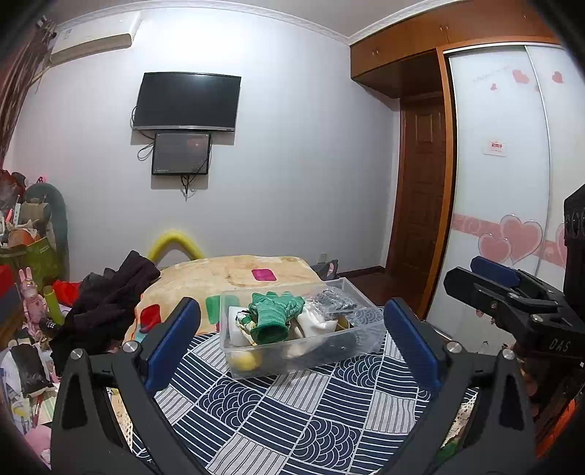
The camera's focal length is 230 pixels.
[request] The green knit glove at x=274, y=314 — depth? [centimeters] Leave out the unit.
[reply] 27
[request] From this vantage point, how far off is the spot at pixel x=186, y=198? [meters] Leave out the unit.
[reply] 1.40
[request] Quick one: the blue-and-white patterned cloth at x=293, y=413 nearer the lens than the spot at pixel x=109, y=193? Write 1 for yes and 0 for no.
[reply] 1
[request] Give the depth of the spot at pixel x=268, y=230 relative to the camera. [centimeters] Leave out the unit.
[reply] 174
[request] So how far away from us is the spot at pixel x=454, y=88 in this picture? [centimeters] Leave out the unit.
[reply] 91
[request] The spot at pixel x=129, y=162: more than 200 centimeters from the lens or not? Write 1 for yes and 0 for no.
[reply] 0
